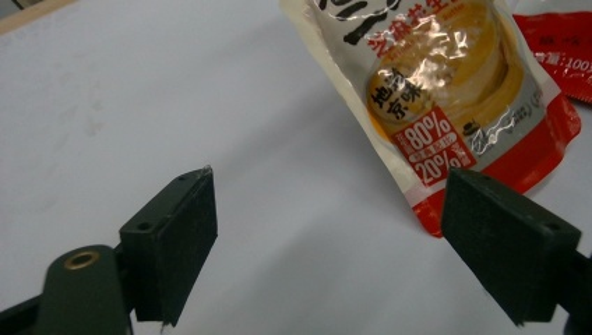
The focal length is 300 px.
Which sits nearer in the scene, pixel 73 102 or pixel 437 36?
pixel 437 36

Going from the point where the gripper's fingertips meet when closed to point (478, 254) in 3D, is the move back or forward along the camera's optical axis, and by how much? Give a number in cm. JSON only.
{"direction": "back", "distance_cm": 3.3}

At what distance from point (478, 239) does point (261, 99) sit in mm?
152

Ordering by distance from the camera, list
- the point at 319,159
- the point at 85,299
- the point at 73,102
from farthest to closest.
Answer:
the point at 73,102 > the point at 319,159 > the point at 85,299

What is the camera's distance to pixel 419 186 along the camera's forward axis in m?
0.135

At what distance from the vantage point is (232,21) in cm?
24.8

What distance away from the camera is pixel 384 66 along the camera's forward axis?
0.122 metres

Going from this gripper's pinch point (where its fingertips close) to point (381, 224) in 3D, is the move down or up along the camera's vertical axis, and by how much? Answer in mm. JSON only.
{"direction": "down", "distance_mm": 20}

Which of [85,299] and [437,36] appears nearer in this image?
[85,299]

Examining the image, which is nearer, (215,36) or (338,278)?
(338,278)

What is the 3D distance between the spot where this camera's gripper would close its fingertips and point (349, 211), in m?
0.044

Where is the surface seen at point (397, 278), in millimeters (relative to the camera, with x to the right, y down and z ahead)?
(44, 49, 133)

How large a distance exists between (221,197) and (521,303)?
0.440 feet

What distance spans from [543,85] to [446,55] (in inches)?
2.29

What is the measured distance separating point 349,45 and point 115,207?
0.150m

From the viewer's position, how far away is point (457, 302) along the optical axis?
4.95 inches

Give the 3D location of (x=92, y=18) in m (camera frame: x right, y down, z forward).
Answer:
(-0.187, -0.137, 0.277)

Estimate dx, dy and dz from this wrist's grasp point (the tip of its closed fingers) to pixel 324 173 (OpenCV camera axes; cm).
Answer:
(0.6, -0.4, 5.1)

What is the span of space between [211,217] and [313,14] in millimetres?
89

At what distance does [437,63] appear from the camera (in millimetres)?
122

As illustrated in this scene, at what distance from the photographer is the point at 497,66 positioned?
124 millimetres

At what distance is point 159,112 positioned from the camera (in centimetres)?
20.4

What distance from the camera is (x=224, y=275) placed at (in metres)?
0.143

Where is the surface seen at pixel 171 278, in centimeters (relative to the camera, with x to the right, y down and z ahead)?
(-2.9, 2.6, 6.9)

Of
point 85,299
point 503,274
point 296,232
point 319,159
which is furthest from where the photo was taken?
point 319,159

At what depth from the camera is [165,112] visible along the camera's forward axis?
0.668ft

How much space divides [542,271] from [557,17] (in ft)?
0.663
